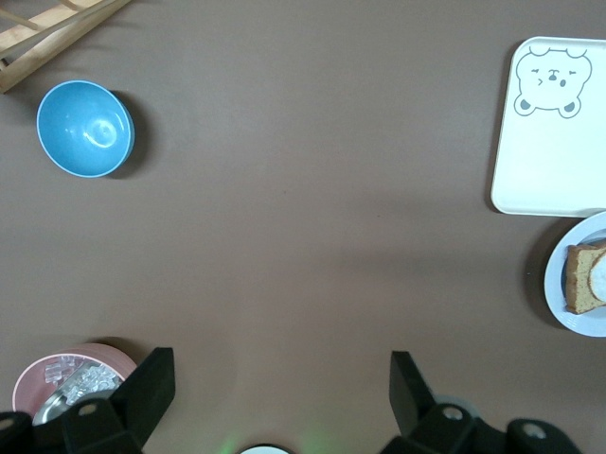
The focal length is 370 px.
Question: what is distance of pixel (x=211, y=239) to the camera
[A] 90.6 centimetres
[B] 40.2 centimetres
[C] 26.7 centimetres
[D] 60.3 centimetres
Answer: D

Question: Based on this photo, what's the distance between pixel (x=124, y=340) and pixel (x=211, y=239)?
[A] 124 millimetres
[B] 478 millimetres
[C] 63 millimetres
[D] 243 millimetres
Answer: D

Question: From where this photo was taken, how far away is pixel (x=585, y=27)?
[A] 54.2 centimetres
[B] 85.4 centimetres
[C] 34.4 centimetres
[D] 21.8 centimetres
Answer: A

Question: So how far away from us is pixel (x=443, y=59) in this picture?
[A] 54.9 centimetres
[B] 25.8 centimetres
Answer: A

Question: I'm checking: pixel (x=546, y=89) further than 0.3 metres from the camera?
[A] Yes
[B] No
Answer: A

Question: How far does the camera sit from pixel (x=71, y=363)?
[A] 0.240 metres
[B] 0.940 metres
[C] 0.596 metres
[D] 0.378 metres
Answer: C

